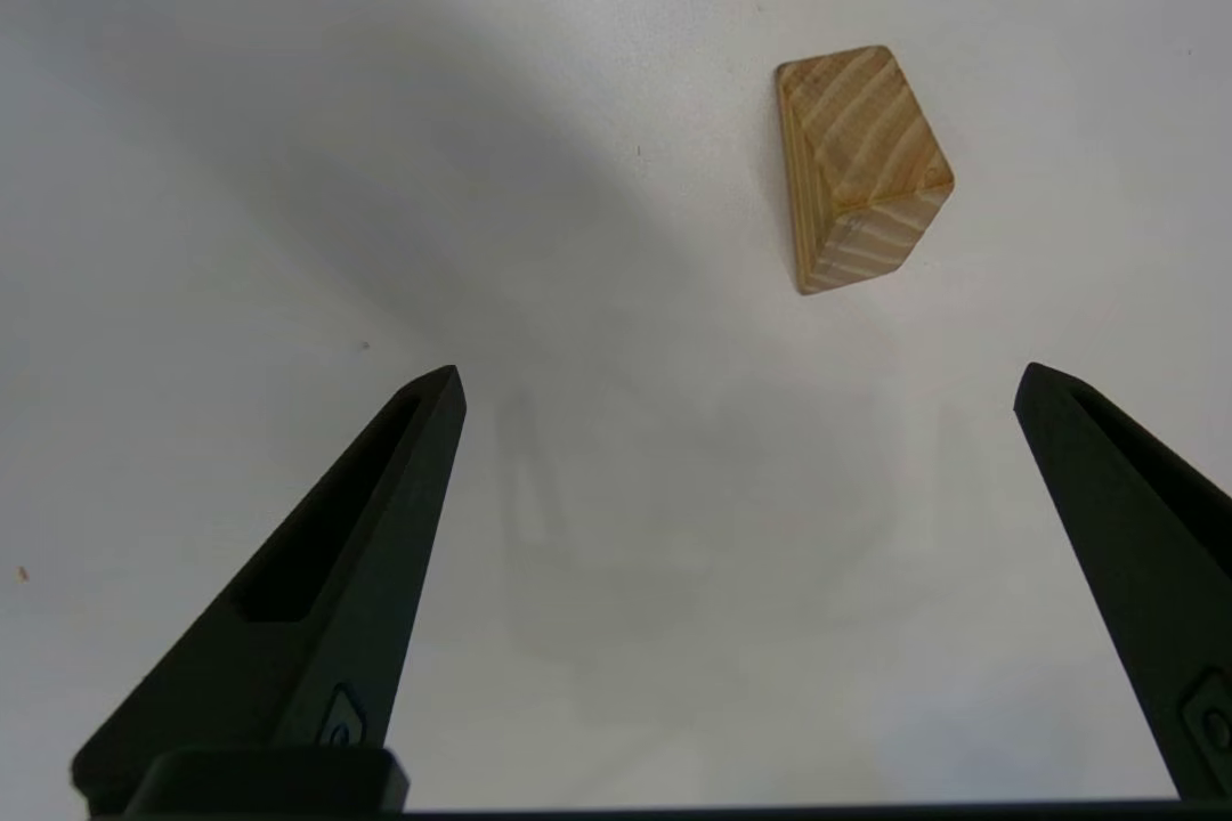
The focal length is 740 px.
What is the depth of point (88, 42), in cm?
11.5
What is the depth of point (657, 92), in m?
0.14
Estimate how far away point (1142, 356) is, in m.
0.20
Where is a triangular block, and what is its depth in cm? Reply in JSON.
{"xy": [861, 167], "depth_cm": 13.8}
